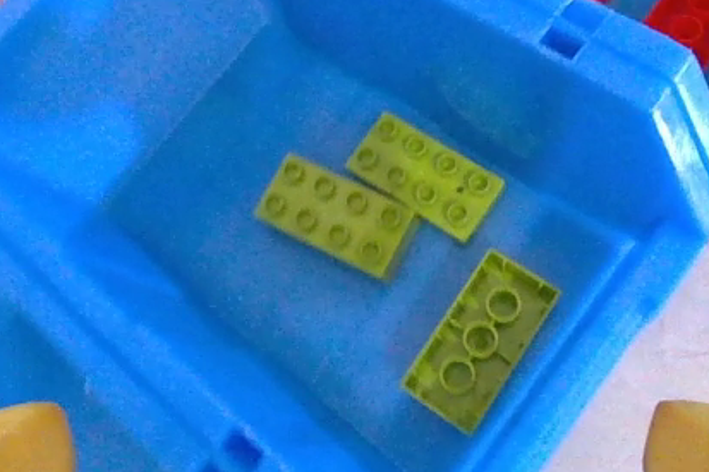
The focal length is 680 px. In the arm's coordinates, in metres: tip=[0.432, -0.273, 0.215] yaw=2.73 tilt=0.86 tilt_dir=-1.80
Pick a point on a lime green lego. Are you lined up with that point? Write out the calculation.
Lime green lego: pixel (457, 376)
Where the gripper would land, going straight down: (450, 452)
Offset right in the image ≈ 0.005 m
Offset up in the image ≈ 0.027 m
Image right, in the arm's axes = (cos(yaw), sin(yaw)) = (cos(2.73), sin(2.73)) = (-0.916, 0.400)
Image up, in the arm's axes = (-sin(yaw), cos(yaw)) = (-0.400, -0.916)
Move = offset right · image right + offset up · image up = 0.005 · (-0.916, 0.400) + 0.027 · (-0.400, -0.916) = (-0.015, -0.023) m
Target = tip + move = (0.432, -0.273) + (-0.015, -0.023) = (0.417, -0.296) m
Length of the move = √((-0.015)² + (-0.023)²) = 0.027 m
Lined up (within 0.02 m)? 0.027 ≥ 0.02, so no
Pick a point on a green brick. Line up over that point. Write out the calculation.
Green brick: pixel (320, 208)
Where the gripper would land, going straight down: (450, 452)
Offset right in the image ≈ -0.048 m
Offset up in the image ≈ 0.098 m
Image right, in the arm's axes = (cos(yaw), sin(yaw)) = (cos(2.73), sin(2.73)) = (-0.916, 0.400)
Image up, in the arm's axes = (-sin(yaw), cos(yaw)) = (-0.400, -0.916)
Move = offset right · image right + offset up · image up = -0.048 · (-0.916, 0.400) + 0.098 · (-0.400, -0.916) = (0.005, -0.109) m
Target = tip + move = (0.432, -0.273) + (0.005, -0.109) = (0.437, -0.382) m
Length of the move = √(0.005² + (-0.109)²) = 0.109 m
Lined up before the move (within 0.02 m)? 0.109 ≥ 0.02, so no
